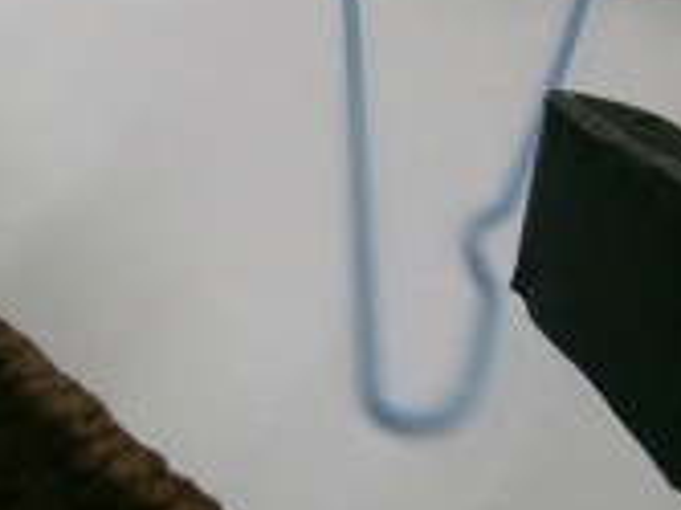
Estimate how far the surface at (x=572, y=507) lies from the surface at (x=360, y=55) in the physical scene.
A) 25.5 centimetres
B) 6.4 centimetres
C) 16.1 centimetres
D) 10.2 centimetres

C)

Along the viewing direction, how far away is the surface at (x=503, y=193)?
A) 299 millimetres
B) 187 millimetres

A)

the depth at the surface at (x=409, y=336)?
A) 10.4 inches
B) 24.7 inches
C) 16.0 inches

A)

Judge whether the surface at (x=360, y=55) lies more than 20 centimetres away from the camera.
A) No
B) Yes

B)

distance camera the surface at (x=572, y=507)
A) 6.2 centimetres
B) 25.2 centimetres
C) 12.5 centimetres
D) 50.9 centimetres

B)

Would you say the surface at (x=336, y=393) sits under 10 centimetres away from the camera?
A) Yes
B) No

B)

